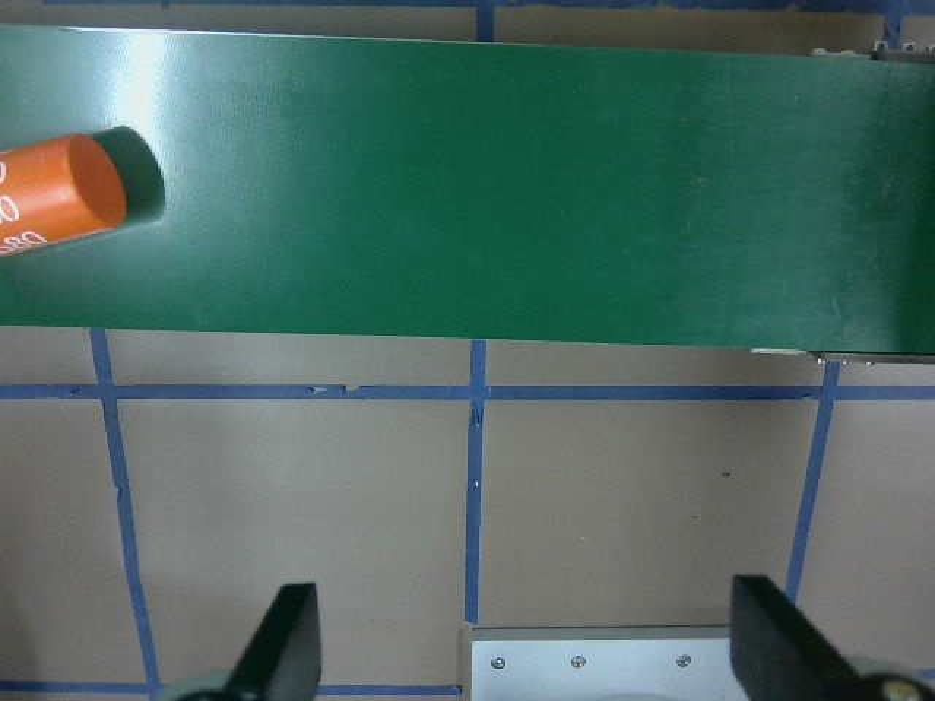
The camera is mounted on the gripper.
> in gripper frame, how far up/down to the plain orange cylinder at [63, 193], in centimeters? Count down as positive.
-11.3
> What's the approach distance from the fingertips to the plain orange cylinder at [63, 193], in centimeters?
16.5
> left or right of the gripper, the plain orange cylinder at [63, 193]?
left
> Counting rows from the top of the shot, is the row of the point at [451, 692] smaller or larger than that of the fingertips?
larger
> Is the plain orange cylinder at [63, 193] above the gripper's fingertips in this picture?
yes
